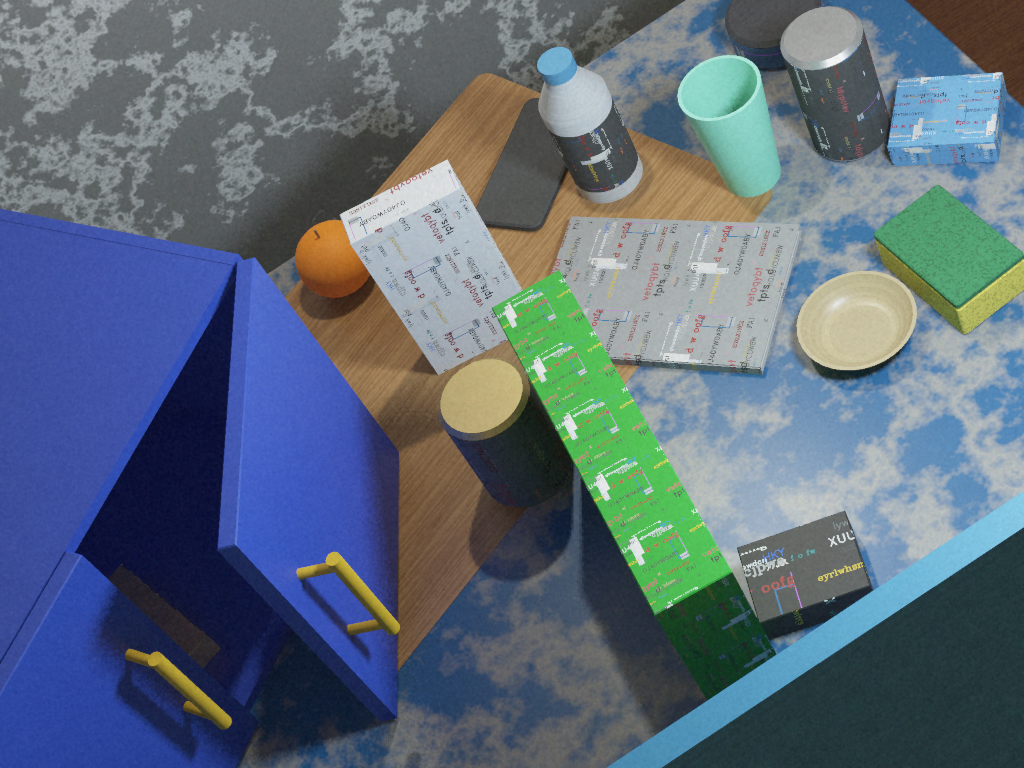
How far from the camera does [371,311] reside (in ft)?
5.617

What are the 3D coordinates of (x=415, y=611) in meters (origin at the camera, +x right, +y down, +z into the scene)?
(-0.075, 0.177, 1.522)

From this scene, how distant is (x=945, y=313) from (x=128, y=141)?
920 mm

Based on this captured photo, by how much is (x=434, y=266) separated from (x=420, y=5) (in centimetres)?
61.0

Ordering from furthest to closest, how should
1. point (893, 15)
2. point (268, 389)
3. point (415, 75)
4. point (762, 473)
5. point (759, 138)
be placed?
1. point (415, 75)
2. point (893, 15)
3. point (759, 138)
4. point (762, 473)
5. point (268, 389)

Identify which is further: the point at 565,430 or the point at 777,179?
the point at 777,179

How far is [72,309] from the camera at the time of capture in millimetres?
1438

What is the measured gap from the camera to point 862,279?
153.1 cm

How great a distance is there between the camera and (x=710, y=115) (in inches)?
63.62

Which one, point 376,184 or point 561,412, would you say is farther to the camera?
point 376,184

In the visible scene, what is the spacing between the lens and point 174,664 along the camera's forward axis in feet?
4.622

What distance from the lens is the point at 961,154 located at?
1570mm

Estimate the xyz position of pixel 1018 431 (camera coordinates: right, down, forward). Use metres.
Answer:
(0.369, 0.035, 1.427)

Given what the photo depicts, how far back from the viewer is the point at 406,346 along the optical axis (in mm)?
1676

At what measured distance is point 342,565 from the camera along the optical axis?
1.337m

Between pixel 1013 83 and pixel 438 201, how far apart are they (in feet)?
4.614

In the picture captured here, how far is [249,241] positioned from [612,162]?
65.3 cm

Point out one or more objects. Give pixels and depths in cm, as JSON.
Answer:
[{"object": "cup", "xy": [738, 132], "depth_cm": 156.0}, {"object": "box", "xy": [805, 574], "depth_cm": 139.0}]
